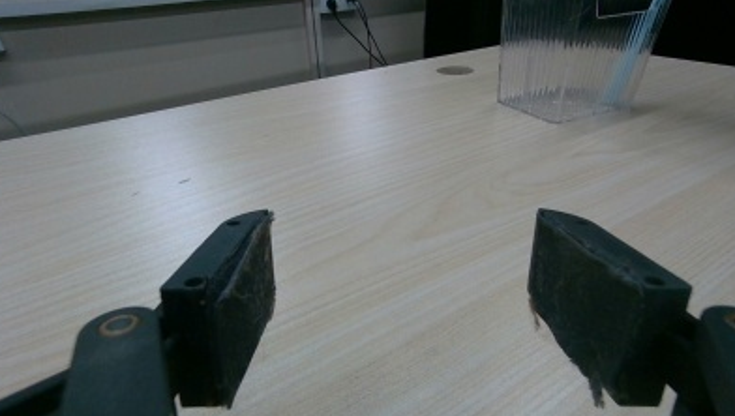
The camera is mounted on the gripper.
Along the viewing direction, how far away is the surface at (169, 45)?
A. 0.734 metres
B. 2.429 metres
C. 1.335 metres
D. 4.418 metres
C.
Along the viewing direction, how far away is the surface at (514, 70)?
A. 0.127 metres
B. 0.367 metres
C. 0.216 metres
B.
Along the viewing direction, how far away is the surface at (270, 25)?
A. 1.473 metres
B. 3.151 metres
A.
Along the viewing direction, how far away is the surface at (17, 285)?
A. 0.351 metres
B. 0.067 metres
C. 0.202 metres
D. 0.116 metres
C.
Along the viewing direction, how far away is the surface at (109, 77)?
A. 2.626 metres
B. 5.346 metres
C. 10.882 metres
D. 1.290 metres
D.
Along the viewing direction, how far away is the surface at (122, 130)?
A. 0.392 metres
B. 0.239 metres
A.
